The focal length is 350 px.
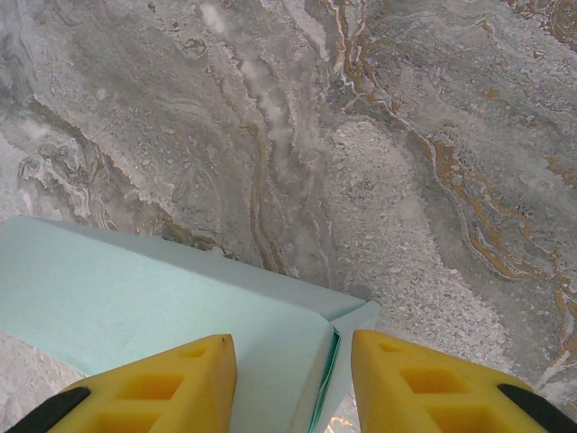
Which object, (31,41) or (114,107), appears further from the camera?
(31,41)

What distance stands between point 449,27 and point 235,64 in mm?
138

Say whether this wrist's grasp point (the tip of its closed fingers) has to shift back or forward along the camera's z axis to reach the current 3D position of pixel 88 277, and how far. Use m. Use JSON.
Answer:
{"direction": "forward", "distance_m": 0.033}

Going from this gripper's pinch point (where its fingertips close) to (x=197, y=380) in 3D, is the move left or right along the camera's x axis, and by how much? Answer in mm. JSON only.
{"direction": "left", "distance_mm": 19}

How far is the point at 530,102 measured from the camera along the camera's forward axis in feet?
0.589

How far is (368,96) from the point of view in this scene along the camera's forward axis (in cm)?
21.1

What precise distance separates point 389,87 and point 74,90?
26.8cm

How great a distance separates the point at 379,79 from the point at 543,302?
14.7 centimetres

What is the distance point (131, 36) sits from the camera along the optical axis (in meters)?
0.288

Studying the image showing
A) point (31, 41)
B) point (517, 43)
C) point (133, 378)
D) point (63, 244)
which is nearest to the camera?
point (133, 378)

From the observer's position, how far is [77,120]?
0.298 meters

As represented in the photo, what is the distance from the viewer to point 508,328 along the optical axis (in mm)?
170

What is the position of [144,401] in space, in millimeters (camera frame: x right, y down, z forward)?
(-25, 32, 60)

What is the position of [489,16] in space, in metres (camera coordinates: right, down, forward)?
(0.110, -0.110, 0.192)

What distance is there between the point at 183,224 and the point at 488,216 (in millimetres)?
188

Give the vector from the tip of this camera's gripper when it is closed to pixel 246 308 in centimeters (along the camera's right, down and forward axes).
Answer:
(-1.4, -0.8, 1.1)

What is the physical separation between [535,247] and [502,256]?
1.5 cm

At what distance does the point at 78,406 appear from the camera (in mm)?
59

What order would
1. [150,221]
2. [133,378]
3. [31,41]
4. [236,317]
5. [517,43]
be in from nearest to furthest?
[133,378] < [236,317] < [517,43] < [150,221] < [31,41]

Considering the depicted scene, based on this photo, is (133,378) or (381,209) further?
(381,209)

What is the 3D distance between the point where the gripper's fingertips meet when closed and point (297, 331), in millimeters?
6

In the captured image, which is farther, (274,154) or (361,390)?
(274,154)

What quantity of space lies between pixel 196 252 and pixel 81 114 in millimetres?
184

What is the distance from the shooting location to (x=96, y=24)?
30.6cm

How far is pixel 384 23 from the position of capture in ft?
0.698

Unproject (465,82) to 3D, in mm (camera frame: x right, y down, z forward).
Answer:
(97, -74, 192)

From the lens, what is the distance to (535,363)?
0.541 feet
